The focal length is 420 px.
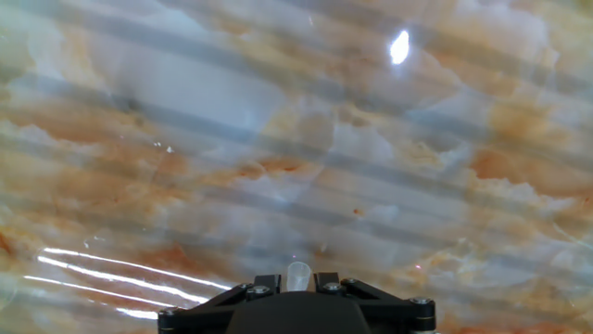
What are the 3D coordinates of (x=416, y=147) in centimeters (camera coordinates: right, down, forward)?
(6.9, -1.5, 24.7)

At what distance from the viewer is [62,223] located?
26.2 cm

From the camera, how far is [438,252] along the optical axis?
28.7cm

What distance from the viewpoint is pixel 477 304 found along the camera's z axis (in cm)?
31.2

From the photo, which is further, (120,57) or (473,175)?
(473,175)

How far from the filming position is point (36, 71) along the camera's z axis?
0.711 ft

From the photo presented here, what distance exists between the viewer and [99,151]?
240 mm

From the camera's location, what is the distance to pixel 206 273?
0.286 metres

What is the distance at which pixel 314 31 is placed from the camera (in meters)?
0.213

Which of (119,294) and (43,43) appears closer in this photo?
(43,43)

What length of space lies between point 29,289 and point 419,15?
0.989 feet

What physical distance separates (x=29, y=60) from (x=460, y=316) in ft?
1.067

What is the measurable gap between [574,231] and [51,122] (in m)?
0.332

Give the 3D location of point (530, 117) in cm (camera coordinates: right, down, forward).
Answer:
(13.2, -3.2, 24.1)

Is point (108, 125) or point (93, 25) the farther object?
point (108, 125)

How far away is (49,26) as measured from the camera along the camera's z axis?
0.678 ft

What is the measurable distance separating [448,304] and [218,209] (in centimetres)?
18.5

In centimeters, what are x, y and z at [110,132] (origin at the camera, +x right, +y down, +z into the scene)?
(-10.6, -2.3, 23.5)

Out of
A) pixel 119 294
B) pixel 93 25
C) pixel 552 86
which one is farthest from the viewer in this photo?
pixel 119 294

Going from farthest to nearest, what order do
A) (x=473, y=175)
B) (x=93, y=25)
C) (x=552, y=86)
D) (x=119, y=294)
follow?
(x=119, y=294)
(x=473, y=175)
(x=552, y=86)
(x=93, y=25)

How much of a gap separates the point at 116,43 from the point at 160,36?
0.023 metres

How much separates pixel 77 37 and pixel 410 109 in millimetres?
178

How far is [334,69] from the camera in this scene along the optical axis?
0.223m
